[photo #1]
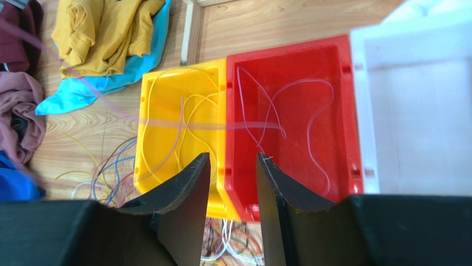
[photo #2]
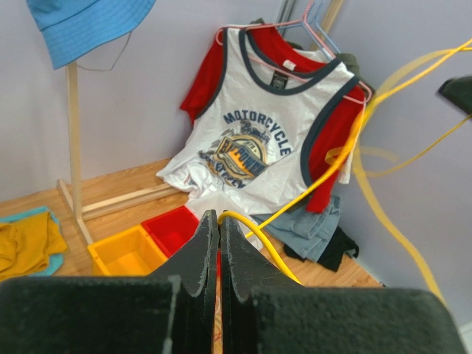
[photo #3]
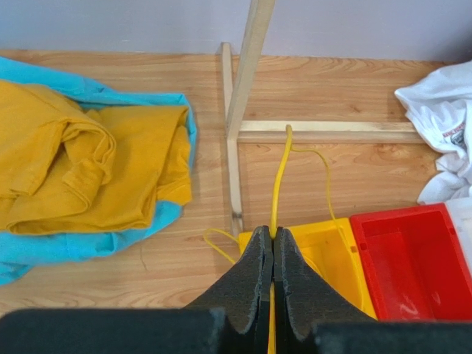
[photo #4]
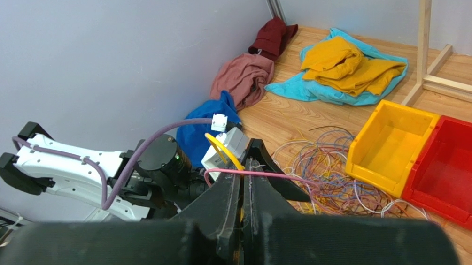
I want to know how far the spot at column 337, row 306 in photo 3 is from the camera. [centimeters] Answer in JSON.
{"answer_cm": 7.6}
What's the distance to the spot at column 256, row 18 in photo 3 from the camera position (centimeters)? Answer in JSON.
{"answer_cm": 29.9}
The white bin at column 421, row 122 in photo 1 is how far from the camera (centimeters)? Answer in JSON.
{"answer_cm": 24.1}
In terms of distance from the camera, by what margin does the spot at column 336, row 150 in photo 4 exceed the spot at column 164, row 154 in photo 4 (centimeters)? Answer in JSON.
{"answer_cm": 33.6}
